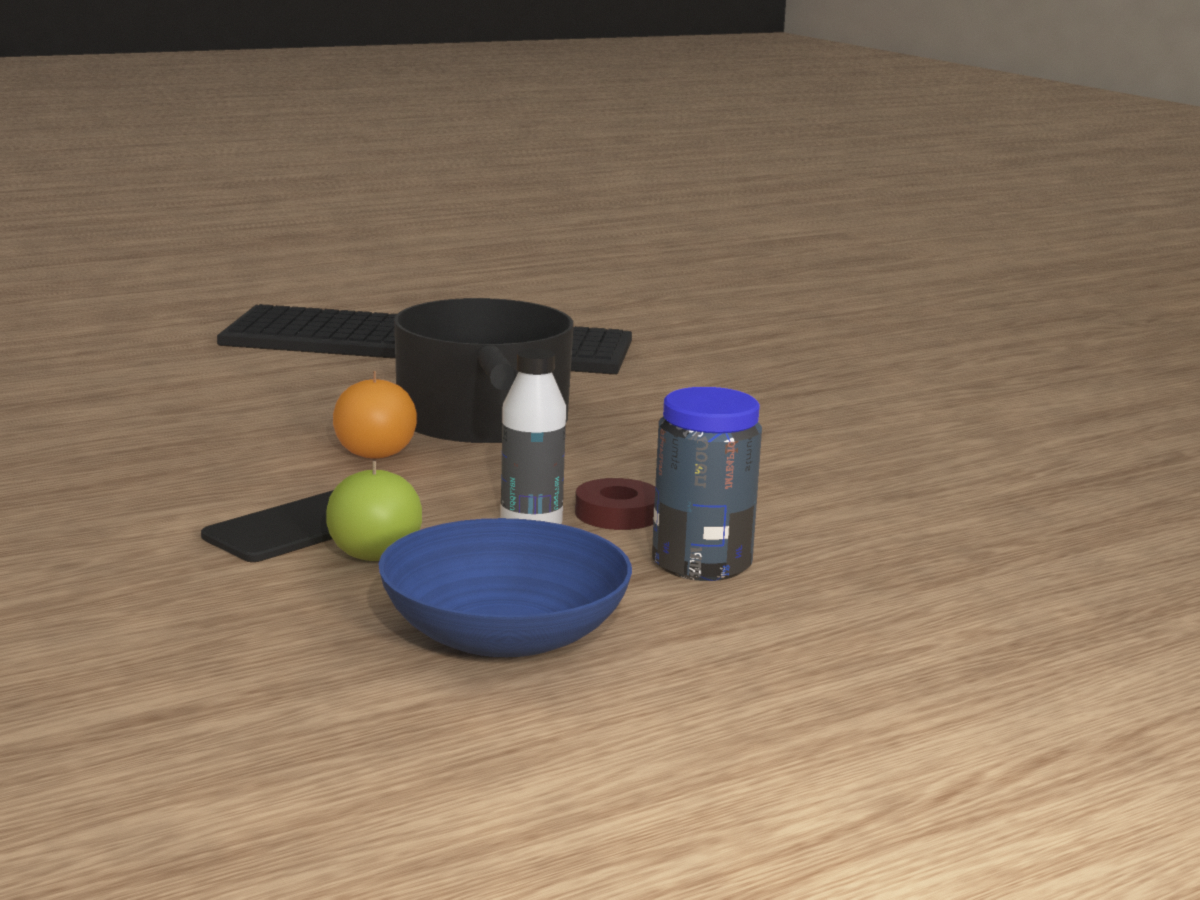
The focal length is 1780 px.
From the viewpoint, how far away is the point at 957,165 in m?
3.166

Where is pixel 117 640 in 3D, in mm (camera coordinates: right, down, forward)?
(-332, 131, 1222)

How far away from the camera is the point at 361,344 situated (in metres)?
1.889

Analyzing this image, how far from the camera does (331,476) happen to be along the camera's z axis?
1.543 metres

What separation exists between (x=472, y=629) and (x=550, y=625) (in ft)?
0.168

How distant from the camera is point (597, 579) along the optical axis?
1283 millimetres

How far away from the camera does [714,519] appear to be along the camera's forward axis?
1.334m

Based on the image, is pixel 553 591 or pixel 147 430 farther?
pixel 147 430

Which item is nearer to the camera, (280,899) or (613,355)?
(280,899)

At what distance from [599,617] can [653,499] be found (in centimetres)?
28.1

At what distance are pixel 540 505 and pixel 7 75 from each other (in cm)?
277.9

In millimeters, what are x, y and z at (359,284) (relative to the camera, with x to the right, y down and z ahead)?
(-296, -204, 2188)

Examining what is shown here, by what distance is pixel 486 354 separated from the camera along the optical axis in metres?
1.548

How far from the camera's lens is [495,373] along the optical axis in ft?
4.745

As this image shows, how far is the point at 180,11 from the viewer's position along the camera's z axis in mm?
4249

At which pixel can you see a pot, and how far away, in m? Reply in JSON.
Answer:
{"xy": [457, 369], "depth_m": 1.618}

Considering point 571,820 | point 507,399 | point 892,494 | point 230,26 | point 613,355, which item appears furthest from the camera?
point 230,26

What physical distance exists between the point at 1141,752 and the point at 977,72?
11.811 feet
